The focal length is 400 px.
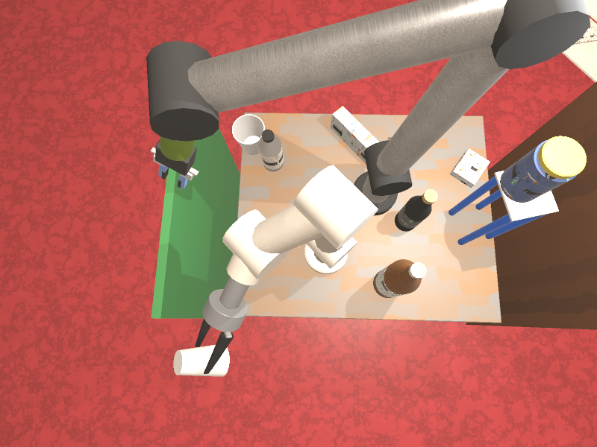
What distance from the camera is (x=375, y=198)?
1.032 meters

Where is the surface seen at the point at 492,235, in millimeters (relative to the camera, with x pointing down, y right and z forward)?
(32, 511, 1043)

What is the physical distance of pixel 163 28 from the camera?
2.186 m

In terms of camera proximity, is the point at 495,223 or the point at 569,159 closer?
the point at 569,159

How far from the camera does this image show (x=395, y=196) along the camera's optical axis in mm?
1075

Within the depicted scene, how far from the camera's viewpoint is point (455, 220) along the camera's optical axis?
43.02 inches

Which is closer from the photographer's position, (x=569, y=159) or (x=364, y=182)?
(x=569, y=159)

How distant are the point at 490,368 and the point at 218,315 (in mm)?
1483

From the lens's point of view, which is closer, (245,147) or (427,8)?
(427,8)

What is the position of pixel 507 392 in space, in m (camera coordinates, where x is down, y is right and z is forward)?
(0.735, 0.903, 1.720)

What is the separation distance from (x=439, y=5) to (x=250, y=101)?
25.2 centimetres

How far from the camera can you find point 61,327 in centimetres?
182.0

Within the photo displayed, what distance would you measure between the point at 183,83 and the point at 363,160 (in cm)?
70.1

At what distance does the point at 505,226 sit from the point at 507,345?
1.048m

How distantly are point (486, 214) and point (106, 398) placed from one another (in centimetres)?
170.5

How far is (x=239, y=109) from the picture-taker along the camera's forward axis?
2.062 metres

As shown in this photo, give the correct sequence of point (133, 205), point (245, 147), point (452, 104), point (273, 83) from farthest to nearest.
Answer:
point (133, 205), point (245, 147), point (452, 104), point (273, 83)

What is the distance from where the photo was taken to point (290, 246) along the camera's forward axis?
654 mm

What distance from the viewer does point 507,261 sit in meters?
1.430

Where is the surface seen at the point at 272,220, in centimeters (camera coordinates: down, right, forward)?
(-0.6, -4.4, 66.2)

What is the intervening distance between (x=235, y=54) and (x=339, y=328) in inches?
58.46

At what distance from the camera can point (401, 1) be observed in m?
2.199

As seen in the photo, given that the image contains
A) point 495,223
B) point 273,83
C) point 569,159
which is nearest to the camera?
point 273,83
